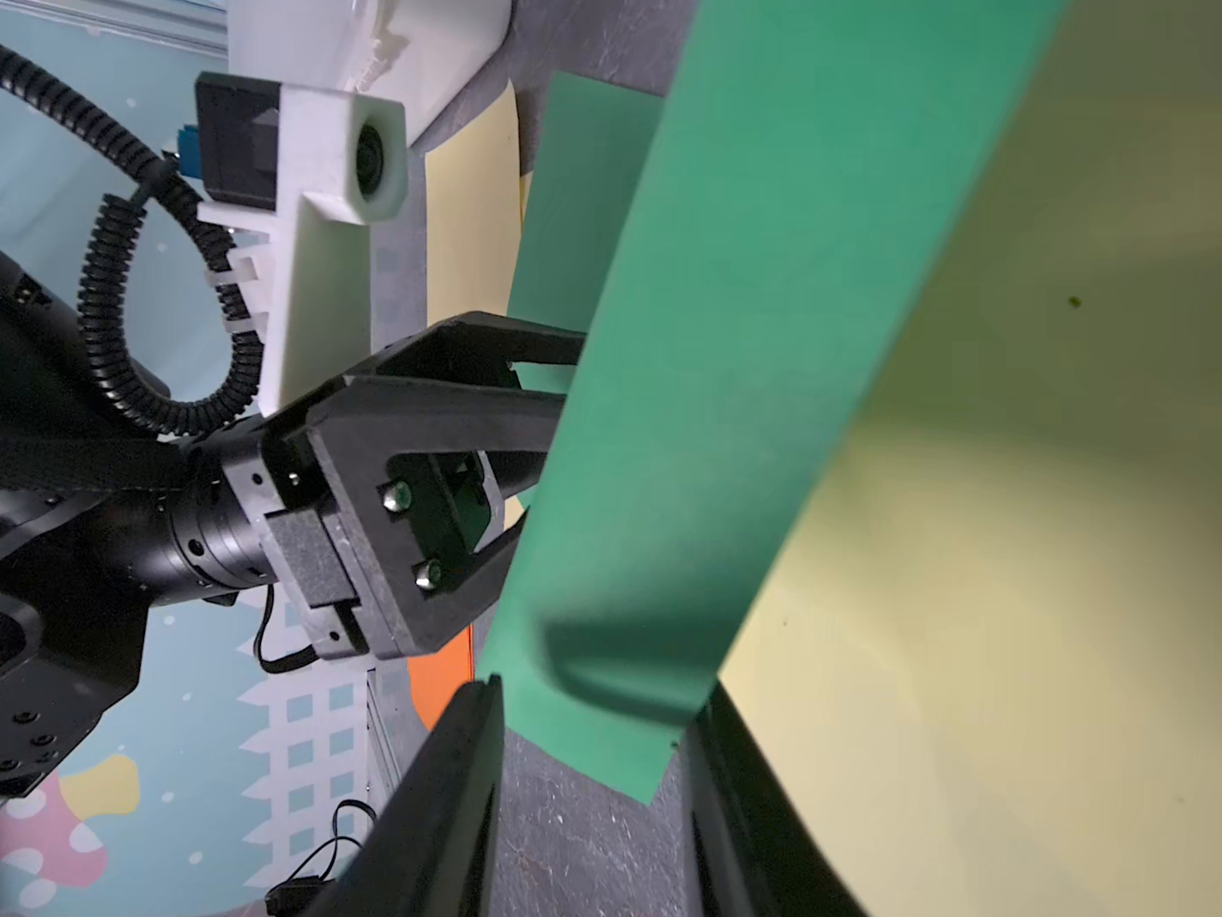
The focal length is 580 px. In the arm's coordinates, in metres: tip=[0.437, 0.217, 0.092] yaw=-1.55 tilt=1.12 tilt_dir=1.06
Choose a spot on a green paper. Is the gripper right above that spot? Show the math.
Green paper: at (878, 17)
Where the gripper would land: (585, 728)
Gap right in the picture ≈ 0.052 m
Gap up in the picture ≈ 0.083 m
Picture right, in the arm's axes = (cos(yaw), sin(yaw)) = (cos(-1.55), sin(-1.55)) = (0.021, -1.000)
Picture up, in the arm's axes = (-sin(yaw), cos(yaw)) = (1.000, 0.021)
Move = gap right * picture right + gap up * picture up = 0.052 * (0.021, -1.000) + 0.083 * (1.000, 0.021) = (0.084, -0.050) m
Target = tip + move = (0.437, 0.217) + (0.084, -0.050) = (0.521, 0.167) m
Distance to move = sqrt(0.084^2 + (-0.050)^2) = 0.098 m
Lined up (within 0.02 m)? 0.098 >= 0.02, so no
